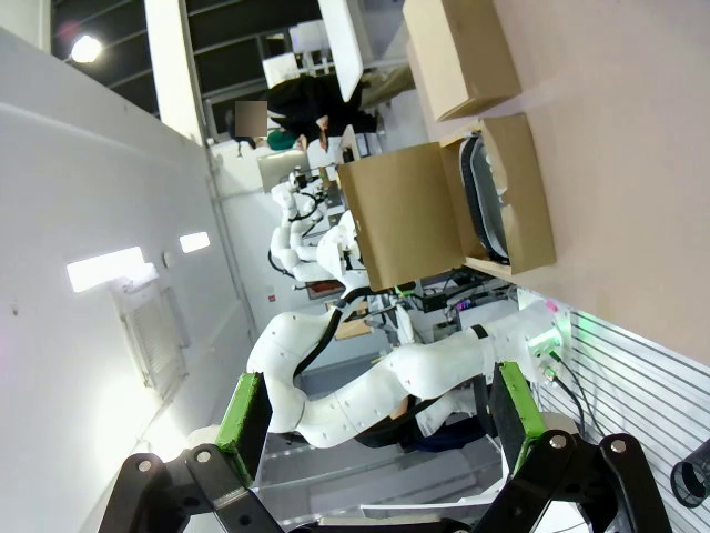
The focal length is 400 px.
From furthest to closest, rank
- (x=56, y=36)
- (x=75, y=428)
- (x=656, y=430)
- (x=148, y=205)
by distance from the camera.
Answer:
(x=56, y=36), (x=148, y=205), (x=75, y=428), (x=656, y=430)

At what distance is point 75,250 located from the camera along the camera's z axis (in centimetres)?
206.0

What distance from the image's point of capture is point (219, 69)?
502.6 centimetres

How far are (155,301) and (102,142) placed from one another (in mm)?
1352

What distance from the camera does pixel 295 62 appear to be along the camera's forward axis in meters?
4.047

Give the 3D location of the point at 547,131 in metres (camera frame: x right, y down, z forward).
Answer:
(0.279, -0.209, 0.516)

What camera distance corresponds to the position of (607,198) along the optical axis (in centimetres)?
43.2

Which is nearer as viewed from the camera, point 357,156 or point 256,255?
point 357,156

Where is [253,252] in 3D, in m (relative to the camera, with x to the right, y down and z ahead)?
(-1.523, -0.346, 5.958)

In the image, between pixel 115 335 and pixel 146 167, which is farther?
pixel 146 167

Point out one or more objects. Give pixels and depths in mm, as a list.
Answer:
- box [527, 212]: 570 mm

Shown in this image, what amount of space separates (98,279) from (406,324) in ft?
6.702

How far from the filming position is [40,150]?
1768 mm

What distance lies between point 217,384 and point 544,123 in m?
4.105

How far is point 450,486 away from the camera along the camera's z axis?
11.049 ft

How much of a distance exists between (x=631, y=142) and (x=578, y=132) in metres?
0.097

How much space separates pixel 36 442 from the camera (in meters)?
1.299

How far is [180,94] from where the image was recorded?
4.690m
